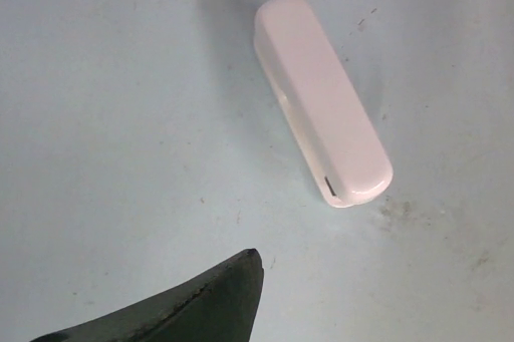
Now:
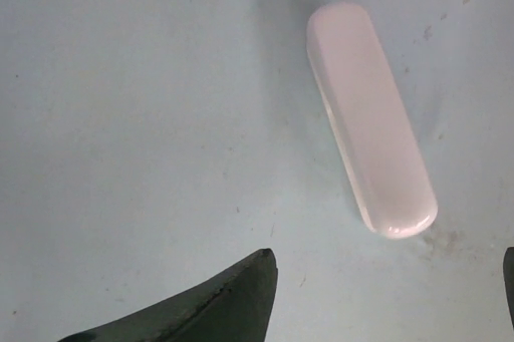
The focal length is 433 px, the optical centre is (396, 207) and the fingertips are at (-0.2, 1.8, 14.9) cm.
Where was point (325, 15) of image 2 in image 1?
[272, 9]
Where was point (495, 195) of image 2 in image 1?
[439, 165]
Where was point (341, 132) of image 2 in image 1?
[299, 118]
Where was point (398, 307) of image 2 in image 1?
[365, 277]
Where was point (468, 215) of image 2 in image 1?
[417, 186]
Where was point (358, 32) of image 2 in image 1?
[305, 23]
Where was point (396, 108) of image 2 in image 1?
[345, 87]
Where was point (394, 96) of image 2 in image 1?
[342, 76]
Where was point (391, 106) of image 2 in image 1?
[341, 85]
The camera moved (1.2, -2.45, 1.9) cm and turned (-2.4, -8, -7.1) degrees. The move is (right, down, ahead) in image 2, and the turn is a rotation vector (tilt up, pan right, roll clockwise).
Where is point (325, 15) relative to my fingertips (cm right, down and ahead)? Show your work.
Match in image 1: (272, 9)
Lens distortion: small
With the camera's turn undone = (272, 9) rotated by (2.4, 8, 7.1) degrees = (359, -18)
Parallax in x = 359 - 325 = 34 px
Pixels from centre = 359 - 396 = -37 px
Depth = (focal length * move right - pixels from centre * move ahead) / parallax = (433 * 1.2 - (-37) * 1.9) / 34 = (519.6 - (-70.3)) / 34 = 589.9 / 34 = 17.3 cm
Right of the camera = (x - centre x) * depth / focal length = (325 - 396) * 17.3 / 433 = -2.8 cm
Down from the camera = (y - centre y) * depth / focal length = (15 - 207) * 17.3 / 433 = -7.7 cm
From the fingertips = (right, down, depth) - fingertips = (-2.8, -7.7, 17.3) - (-0.2, 1.8, 14.9) = (-2.6, -9.5, 2.4) cm
If I closed now, would that point be between the fingertips? no
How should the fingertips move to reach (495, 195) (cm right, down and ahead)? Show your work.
Match in image 1: (439, 165)
Lens distortion: small
With the camera's turn undone = (439, 165) rotated by (2.4, 8, 7.1) degrees = (508, 155)
Parallax in y = 155 - 195 = -40 px
Pixels from centre = 155 - 207 = -52 px
Depth = (focal length * move down - pixels from centre * move ahead) / parallax = (433 * (-2.45) - (-52) * 1.9) / (-40) = (-1060.85 - (-98.8)) / (-40) = -962.05 / (-40) = 24.1 cm
Right of the camera = (x - centre x) * depth / focal length = (495 - 396) * 24.1 / 433 = 5.5 cm
Down from the camera = (y - centre y) * depth / focal length = (195 - 207) * 24.1 / 433 = -0.7 cm
From the fingertips = (right, down, depth) - fingertips = (5.5, -0.7, 24.1) - (-0.2, 1.8, 14.9) = (5.7, -2.5, 9.2) cm
If I closed now, would that point be between the fingertips? no
